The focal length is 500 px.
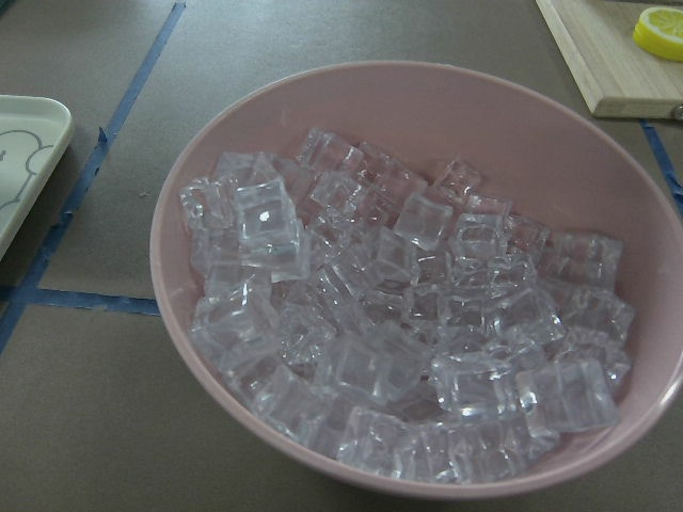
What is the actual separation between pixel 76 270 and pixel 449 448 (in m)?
0.227

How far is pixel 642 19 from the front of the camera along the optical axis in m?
0.422

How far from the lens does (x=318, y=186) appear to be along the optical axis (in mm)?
243

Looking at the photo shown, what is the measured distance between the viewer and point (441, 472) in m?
0.166

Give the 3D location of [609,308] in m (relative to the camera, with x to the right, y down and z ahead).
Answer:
(0.115, 0.021, 0.212)

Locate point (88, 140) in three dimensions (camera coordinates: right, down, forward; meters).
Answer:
(-0.178, -0.083, 0.347)

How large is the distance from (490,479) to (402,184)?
150 millimetres

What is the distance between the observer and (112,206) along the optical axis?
31.2 centimetres

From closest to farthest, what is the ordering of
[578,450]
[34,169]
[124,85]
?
[578,450] < [34,169] < [124,85]

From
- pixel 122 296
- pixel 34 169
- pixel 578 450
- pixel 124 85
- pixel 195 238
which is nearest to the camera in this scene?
pixel 578 450

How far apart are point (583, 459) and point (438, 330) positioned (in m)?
0.084

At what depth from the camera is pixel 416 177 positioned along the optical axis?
0.267m

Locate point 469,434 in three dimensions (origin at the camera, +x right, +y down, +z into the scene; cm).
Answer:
(4.5, 6.3, 17.7)

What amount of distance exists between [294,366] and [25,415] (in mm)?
141

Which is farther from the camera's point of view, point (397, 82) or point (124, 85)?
point (124, 85)

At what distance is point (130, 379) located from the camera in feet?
0.810

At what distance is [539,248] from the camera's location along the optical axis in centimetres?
24.4

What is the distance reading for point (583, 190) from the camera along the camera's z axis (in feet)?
0.783

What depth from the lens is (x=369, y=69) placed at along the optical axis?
0.805 ft

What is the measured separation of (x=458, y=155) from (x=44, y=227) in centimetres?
24.8

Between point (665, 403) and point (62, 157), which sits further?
point (62, 157)

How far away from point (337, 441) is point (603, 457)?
8.2cm
